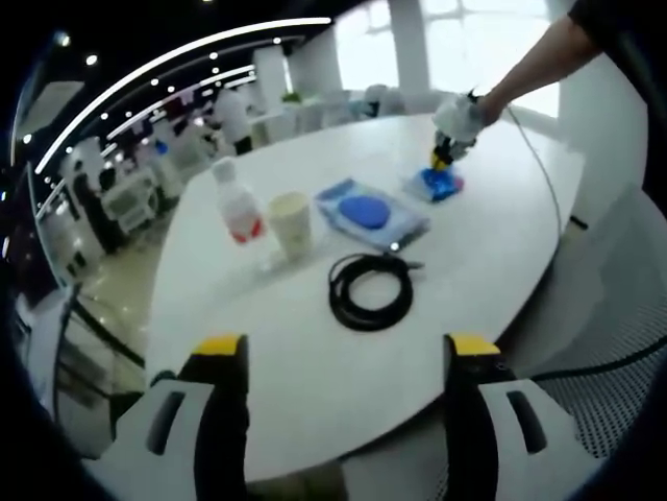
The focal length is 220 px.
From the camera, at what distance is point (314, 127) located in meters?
1.630

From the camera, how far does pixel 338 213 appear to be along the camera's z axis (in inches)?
16.12

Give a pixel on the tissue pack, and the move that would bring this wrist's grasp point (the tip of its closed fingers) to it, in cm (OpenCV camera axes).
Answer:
[438, 185], offset (20.7, -17.9, 30.7)

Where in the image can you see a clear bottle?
(239, 203)

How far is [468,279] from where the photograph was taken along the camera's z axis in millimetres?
267

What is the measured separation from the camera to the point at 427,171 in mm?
438

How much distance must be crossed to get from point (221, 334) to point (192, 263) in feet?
0.666

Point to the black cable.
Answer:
(369, 292)

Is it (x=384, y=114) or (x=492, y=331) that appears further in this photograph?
(x=384, y=114)

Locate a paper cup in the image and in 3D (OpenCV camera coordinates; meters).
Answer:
(292, 224), at (-0.070, -0.028, 0.302)

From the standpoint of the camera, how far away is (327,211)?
0.418 meters

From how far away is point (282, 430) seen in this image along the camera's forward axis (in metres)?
0.154

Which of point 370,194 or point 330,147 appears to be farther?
point 330,147

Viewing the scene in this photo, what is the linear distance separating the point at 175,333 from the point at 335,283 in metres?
0.261

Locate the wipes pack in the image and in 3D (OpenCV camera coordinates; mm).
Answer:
(369, 214), at (47, -55, 389)

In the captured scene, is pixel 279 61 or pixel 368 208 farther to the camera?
pixel 279 61

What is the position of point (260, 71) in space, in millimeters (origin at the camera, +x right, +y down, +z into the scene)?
(-2009, -4212, 3866)

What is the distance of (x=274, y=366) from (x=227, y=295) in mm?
144

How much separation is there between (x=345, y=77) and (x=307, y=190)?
179.07 inches

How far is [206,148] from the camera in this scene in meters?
1.930

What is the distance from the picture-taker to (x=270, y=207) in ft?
1.021

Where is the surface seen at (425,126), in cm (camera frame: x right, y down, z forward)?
(43.3, -61.8, 98.1)

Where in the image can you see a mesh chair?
[616, 344]
